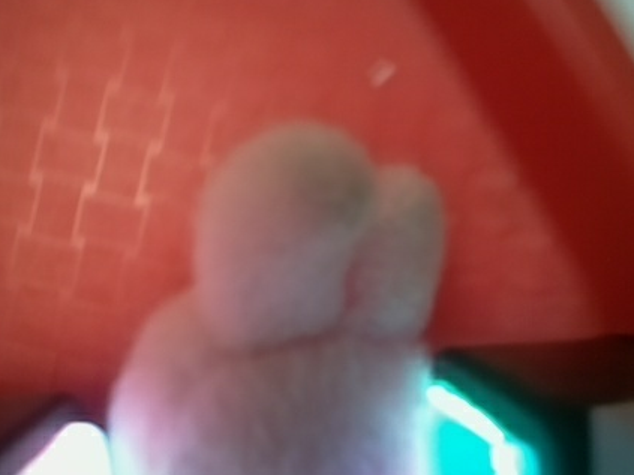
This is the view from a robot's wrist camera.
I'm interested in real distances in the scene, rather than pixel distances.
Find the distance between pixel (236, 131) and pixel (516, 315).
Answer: Estimated: 6.2 cm.
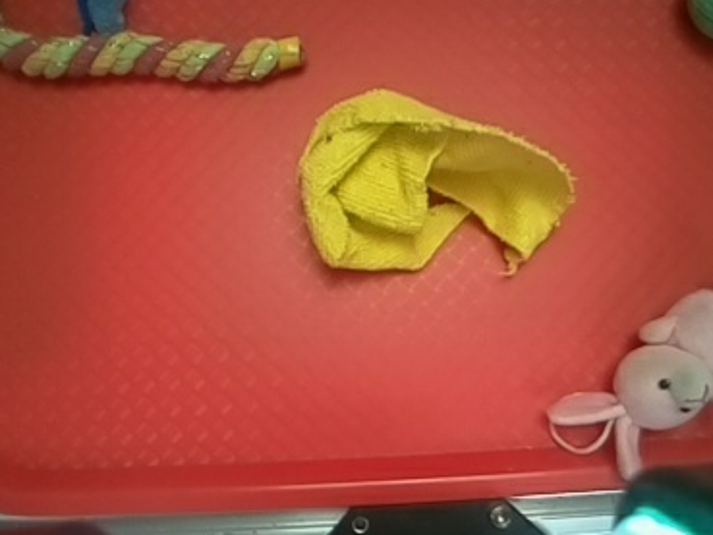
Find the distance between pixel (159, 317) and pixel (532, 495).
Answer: Estimated: 19.5 cm.
